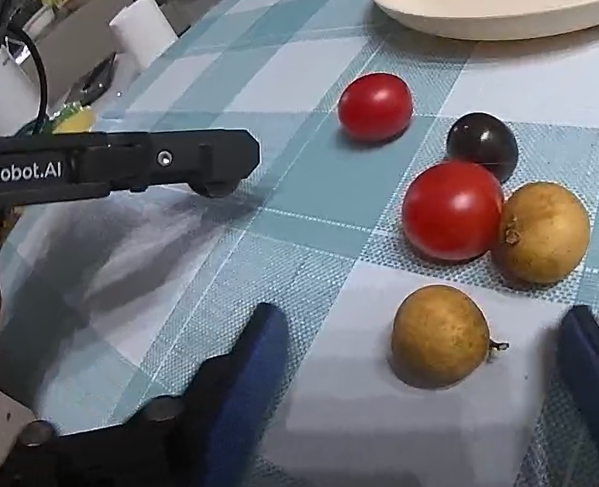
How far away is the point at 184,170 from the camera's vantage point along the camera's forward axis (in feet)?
0.563

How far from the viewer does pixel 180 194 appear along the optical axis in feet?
0.845

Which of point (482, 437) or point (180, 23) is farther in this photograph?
point (180, 23)

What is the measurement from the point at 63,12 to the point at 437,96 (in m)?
1.265

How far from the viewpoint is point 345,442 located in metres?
0.131

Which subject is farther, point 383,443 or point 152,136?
point 152,136

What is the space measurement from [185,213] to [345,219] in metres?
0.098

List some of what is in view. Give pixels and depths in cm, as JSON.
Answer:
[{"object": "red tomato", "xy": [452, 211], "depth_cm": 12.9}, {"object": "brown fruit", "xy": [440, 336], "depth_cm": 11.3}]

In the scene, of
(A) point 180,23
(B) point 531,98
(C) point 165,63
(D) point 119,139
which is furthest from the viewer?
(A) point 180,23

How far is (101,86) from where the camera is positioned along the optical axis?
0.817 metres

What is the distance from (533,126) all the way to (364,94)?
70 millimetres

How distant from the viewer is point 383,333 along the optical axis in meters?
0.147

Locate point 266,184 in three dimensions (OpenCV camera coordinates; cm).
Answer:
(-1.6, -2.7, 22.4)

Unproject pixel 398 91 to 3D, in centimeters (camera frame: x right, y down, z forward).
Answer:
(4.0, -6.3, 18.6)

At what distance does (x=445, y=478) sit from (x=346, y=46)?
247mm

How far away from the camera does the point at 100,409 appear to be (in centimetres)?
19.1

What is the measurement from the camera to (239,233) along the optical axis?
0.212 meters

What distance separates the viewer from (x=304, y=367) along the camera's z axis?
0.154 m
